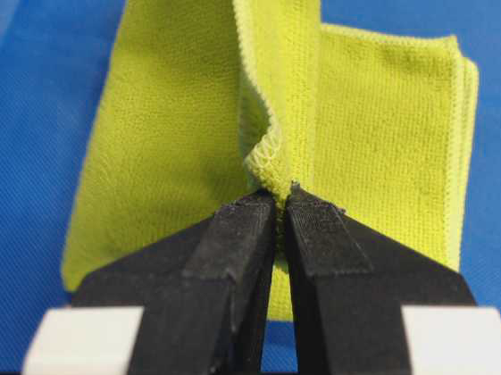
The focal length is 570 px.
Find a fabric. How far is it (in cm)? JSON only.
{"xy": [354, 114], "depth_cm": 19.7}
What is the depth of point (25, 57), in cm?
22.6
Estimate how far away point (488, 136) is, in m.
0.213
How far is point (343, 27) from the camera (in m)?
0.208
